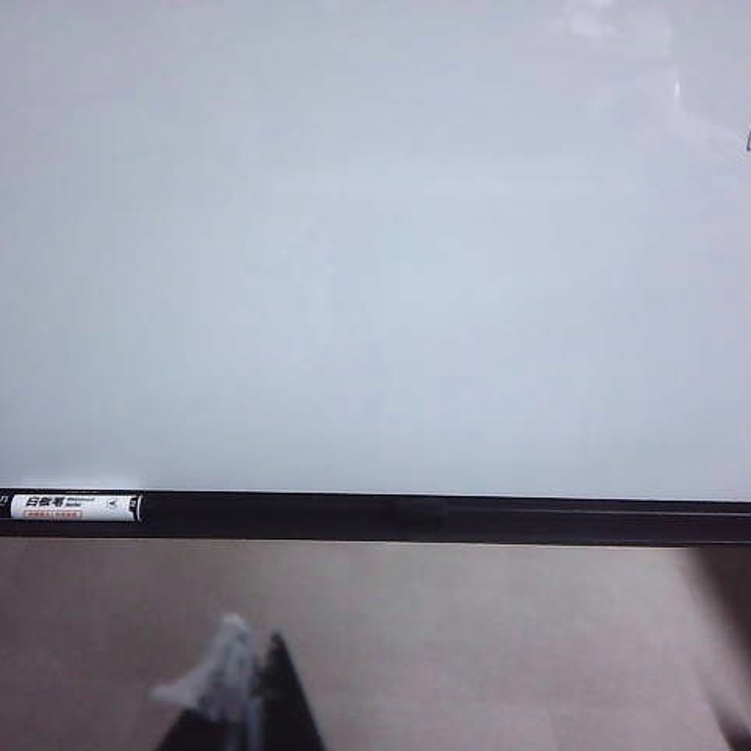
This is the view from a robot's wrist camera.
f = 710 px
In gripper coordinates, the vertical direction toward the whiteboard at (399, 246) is down.
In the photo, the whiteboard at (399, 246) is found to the right of the gripper.
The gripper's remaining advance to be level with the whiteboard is 29.2 cm.
